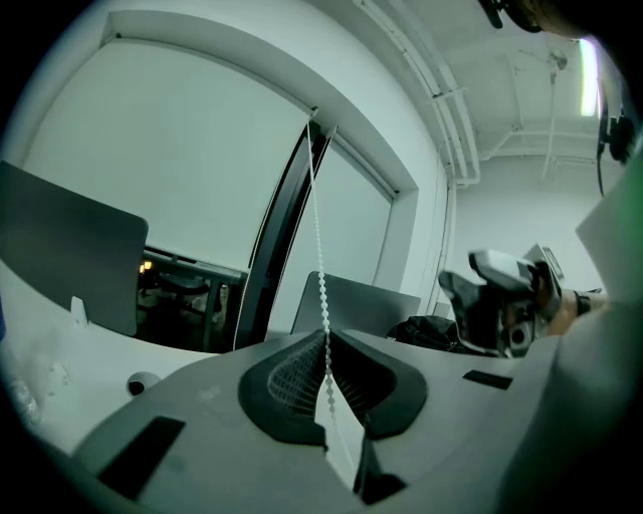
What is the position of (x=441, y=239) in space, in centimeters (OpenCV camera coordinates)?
(146.9, -20.6, 163.2)

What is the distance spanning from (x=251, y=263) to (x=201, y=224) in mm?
238

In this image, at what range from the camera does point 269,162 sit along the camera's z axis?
51.5 cm

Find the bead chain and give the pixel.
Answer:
(323,292)

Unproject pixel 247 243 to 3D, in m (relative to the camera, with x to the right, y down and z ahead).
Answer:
(-0.277, -0.045, 0.514)

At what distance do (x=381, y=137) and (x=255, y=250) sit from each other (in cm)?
86.0

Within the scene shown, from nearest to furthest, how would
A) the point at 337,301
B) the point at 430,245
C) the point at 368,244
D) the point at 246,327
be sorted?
the point at 337,301 < the point at 246,327 < the point at 368,244 < the point at 430,245

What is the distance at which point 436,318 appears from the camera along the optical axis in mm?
547

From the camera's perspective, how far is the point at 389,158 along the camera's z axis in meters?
0.804

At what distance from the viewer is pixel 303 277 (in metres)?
0.718

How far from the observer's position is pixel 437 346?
426mm

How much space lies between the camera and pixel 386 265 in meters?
1.033

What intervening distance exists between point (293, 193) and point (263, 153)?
0.229 meters

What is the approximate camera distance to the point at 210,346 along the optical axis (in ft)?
3.343

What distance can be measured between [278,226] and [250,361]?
64.1cm

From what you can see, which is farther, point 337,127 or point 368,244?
point 368,244

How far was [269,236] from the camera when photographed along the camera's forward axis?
2.079 feet

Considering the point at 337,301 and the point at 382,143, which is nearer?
the point at 337,301
